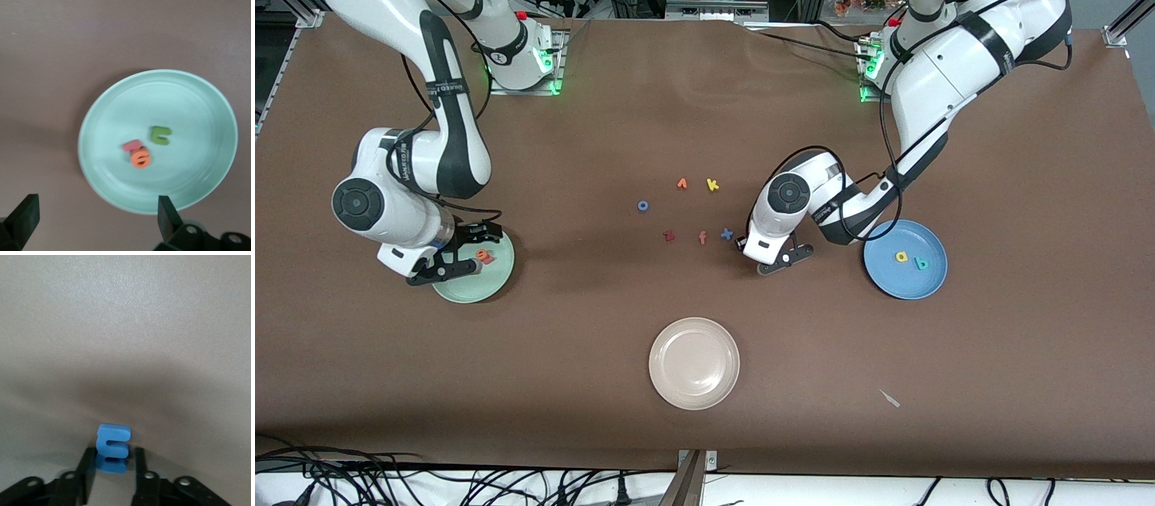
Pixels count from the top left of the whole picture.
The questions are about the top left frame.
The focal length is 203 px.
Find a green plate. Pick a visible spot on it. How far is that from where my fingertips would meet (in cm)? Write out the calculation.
Where the fingertips would meet: pixel (100, 199), depth ~ 16.4 cm
Green plate: pixel (102, 172), depth ~ 28.2 cm
Forward = object depth - fingertip depth = 28.2 - 16.4 = 11.8 cm
Right of the fingertips ~ -0.5 cm
Down from the fingertips ~ 0.4 cm
Straight-line distance = sqrt(forward**2 + right**2 + down**2) = sqrt(11.8**2 + (-0.5)**2 + 0.4**2) = 11.8 cm
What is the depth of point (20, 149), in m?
0.282
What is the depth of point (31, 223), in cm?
13.5
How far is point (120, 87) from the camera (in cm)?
23.6
